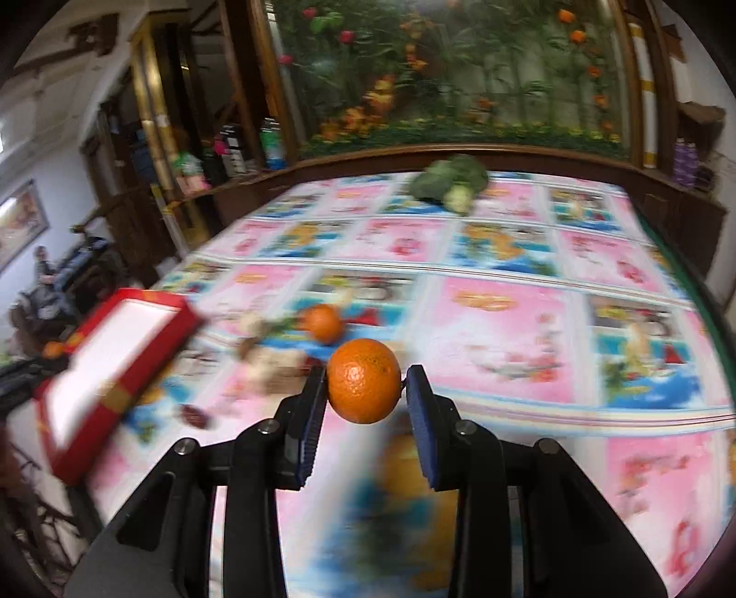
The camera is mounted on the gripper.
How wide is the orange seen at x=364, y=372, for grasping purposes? 2.9 centimetres
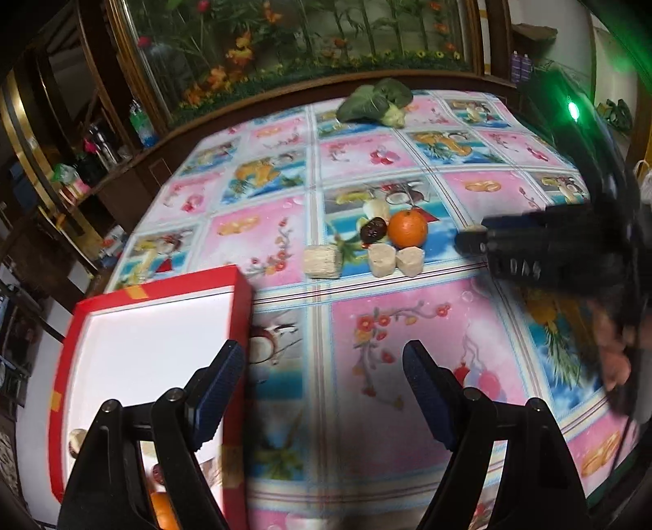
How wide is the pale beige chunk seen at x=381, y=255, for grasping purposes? 2.1 centimetres
